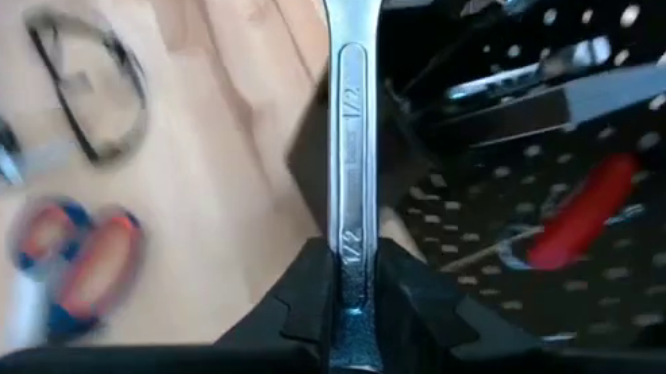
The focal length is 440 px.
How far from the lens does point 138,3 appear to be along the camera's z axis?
397 mm

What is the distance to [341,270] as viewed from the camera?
0.096m

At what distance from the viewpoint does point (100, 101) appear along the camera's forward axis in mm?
341

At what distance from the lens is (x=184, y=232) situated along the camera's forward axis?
322mm

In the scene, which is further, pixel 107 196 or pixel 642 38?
pixel 107 196

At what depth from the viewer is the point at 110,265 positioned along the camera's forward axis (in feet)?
0.958

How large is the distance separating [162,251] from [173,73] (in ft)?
0.538

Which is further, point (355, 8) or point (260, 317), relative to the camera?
point (355, 8)

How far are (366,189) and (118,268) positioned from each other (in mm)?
255

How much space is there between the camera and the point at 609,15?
20.0 centimetres

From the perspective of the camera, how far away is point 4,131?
0.285m

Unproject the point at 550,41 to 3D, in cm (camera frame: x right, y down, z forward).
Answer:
(10.8, -7.3, 22.3)

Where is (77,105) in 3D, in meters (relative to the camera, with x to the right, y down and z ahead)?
(-0.201, -0.064, 0.331)

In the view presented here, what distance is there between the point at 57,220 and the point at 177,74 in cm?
16.1

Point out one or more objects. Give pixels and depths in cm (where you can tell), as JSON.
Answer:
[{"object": "red screwdriver", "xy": [577, 212]}, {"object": "wrench", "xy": [350, 151], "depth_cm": 9.9}]

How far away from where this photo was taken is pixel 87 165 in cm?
31.5

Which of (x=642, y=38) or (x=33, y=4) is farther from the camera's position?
(x=33, y=4)
